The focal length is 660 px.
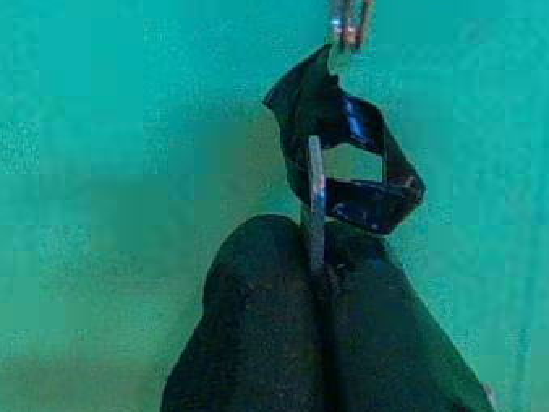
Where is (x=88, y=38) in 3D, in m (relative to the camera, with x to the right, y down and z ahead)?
(-0.031, -0.028, 0.108)

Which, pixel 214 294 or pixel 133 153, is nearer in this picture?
pixel 214 294

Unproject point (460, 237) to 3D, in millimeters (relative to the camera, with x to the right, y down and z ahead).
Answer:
(36, 6, 128)

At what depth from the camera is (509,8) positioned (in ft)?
0.362

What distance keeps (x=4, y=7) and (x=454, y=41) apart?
75 mm

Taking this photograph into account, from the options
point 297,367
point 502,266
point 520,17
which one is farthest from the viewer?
point 502,266

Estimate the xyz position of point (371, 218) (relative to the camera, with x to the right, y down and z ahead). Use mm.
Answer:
(14, 2, 96)

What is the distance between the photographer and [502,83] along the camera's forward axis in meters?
0.116

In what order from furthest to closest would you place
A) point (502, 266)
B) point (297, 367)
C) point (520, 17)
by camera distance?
point (502, 266)
point (520, 17)
point (297, 367)

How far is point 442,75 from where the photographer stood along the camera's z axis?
0.374 feet

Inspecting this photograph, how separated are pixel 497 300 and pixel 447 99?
0.146 feet

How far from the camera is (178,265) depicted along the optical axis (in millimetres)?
126

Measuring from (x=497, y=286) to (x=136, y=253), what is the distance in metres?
0.071

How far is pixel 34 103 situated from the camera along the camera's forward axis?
0.111 metres

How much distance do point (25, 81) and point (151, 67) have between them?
22 mm

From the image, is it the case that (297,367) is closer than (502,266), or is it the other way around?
(297,367)

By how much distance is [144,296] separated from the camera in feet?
0.420

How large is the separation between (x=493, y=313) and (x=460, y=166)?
0.112 ft

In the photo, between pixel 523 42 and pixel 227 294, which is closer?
pixel 227 294

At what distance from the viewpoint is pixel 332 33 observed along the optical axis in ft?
0.357

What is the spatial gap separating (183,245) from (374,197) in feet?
0.141

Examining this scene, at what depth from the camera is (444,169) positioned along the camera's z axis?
12.1cm

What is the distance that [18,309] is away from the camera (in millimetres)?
128
